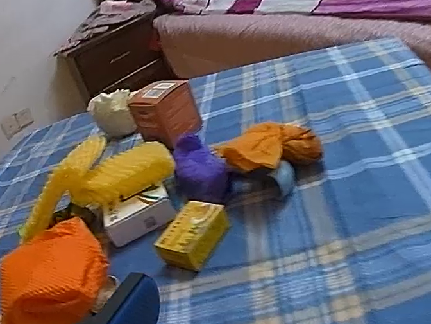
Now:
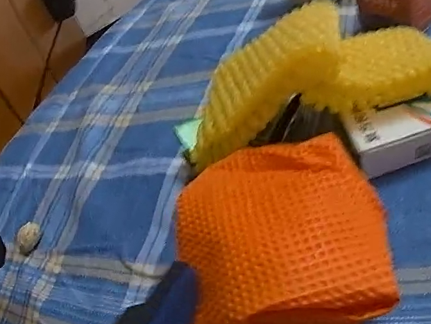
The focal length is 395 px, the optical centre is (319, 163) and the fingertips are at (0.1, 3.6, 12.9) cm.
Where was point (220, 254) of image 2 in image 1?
[11, 281]
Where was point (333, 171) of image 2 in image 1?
[70, 235]
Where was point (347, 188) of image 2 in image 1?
[75, 243]
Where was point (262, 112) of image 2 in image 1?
[48, 211]
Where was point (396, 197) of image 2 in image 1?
[132, 254]
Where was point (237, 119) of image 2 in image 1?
[37, 216]
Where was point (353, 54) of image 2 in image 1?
[110, 167]
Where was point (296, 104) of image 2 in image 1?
[71, 204]
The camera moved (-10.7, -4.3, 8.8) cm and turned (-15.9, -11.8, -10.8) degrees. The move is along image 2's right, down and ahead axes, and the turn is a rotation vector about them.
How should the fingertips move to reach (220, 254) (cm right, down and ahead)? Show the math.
In image 1: (11, 281)
Lens distortion: too large to triangulate
Depth by eye ~ 11.4 cm
Right of the camera ~ -3.0 cm
Down from the camera ~ 2.7 cm
From the fingertips = (right, down, depth) - fingertips = (-3.0, 2.7, 11.4) - (0.1, 3.6, 12.9) = (-3.1, -0.9, -1.5) cm
Between the fingers? maybe
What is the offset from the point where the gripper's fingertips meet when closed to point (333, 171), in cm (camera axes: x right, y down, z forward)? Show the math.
In image 1: (70, 235)
Lens distortion: too large to triangulate
Depth by eye ~ 13.1 cm
Right of the camera = (x - centre x) * depth / focal length = (333 - 319) * 13.1 / 395 = 0.5 cm
Down from the camera = (y - centre y) * depth / focal length = (171 - 163) * 13.1 / 395 = 0.3 cm
From the fingertips = (right, down, depth) - fingertips = (0.5, 0.3, 13.1) - (0.1, 3.6, 12.9) = (0.4, -3.3, 0.2) cm
Between the fingers? no
